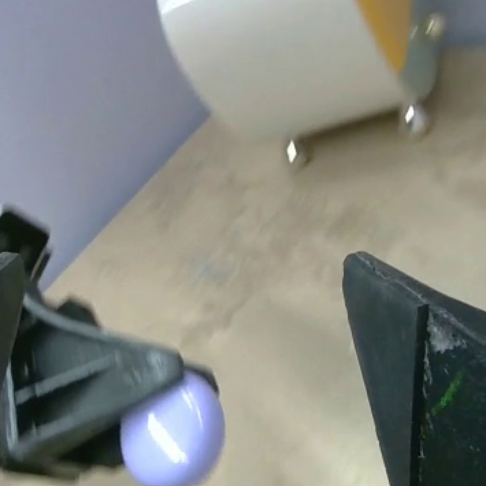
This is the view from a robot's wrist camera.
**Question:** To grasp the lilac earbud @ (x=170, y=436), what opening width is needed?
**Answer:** 4.5 centimeters.

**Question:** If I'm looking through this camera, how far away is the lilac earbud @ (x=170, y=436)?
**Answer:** 21.5 centimeters.

